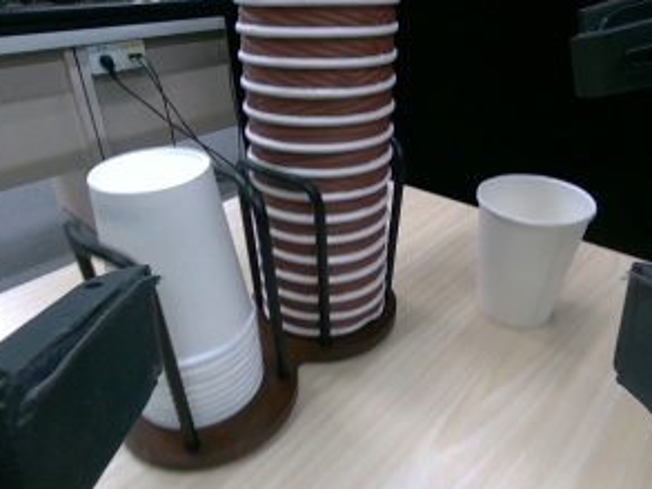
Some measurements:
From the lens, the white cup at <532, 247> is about 29.3 cm away.
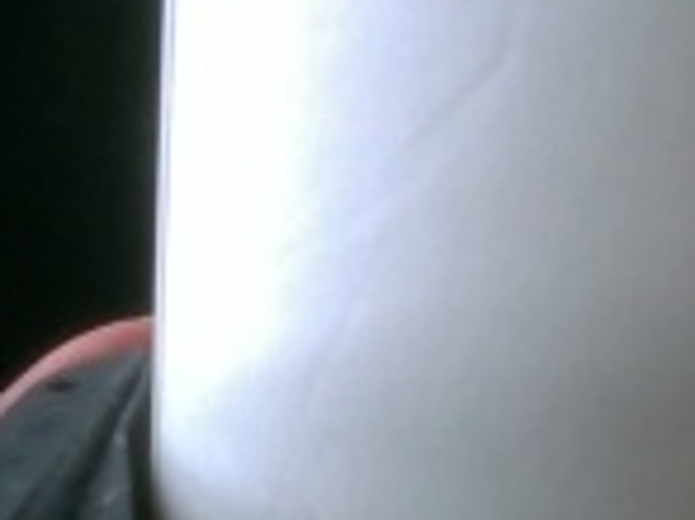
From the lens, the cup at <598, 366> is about 5.7 cm away.
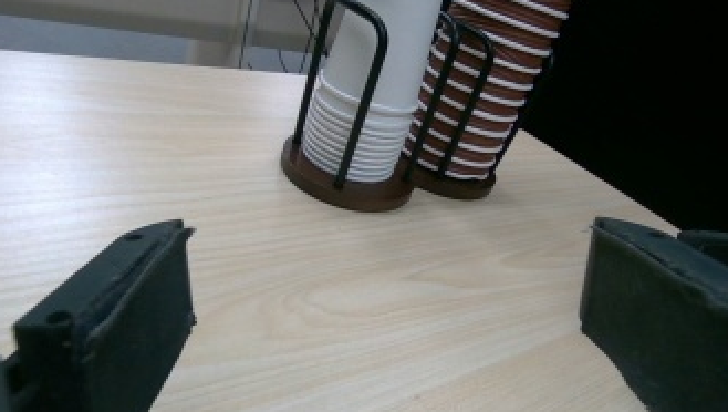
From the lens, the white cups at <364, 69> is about 31.2 cm away.
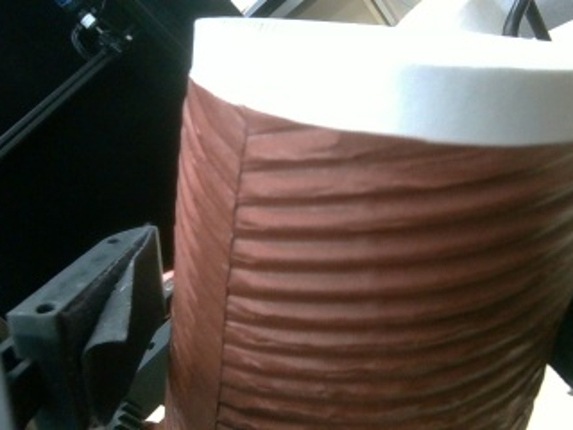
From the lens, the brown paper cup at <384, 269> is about 5.2 cm away.
